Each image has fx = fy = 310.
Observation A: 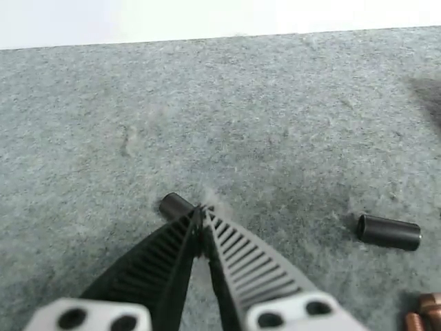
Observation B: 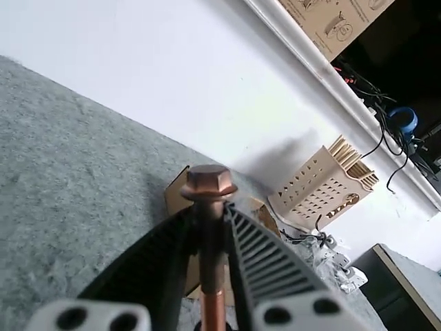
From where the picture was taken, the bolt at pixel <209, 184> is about 112 mm away.
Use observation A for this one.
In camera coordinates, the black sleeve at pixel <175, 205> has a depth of 214 mm.
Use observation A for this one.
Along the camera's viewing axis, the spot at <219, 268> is 94 mm out.
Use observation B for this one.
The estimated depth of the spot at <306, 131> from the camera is 638 mm.
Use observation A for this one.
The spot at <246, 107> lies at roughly 309 mm from the camera.
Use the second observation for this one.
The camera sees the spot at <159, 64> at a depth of 447 mm.
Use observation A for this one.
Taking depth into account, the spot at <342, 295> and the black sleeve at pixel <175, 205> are 117 mm apart.
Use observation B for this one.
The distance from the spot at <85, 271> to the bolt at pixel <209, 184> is 179 mm.
